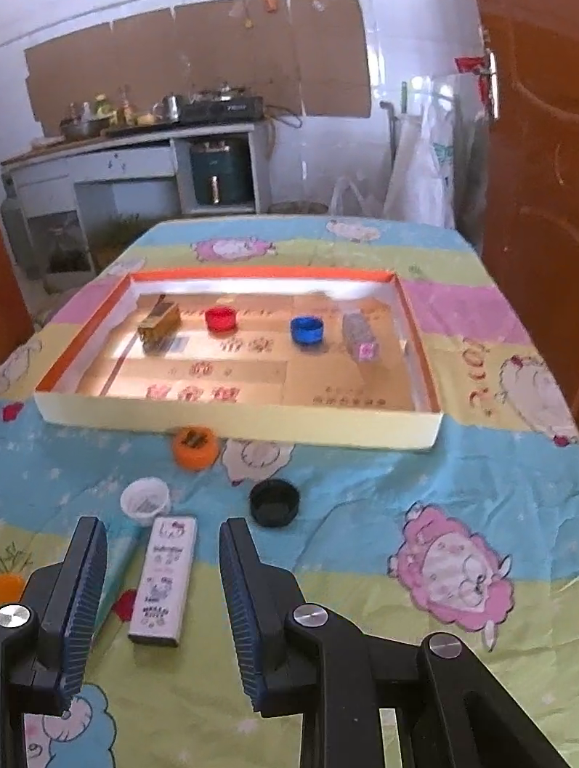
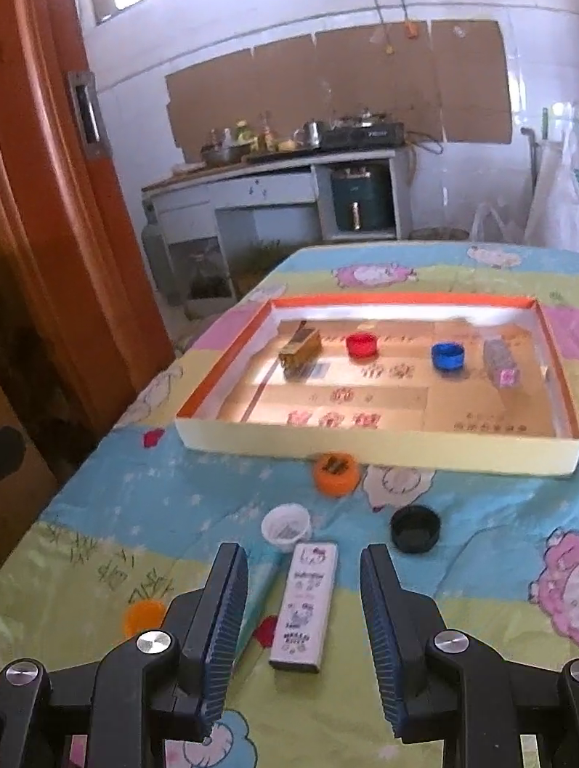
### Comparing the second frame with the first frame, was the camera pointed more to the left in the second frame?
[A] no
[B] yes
[B]

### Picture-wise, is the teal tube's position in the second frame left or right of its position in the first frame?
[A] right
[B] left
[A]

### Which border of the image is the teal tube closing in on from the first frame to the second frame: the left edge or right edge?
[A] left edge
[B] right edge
[B]

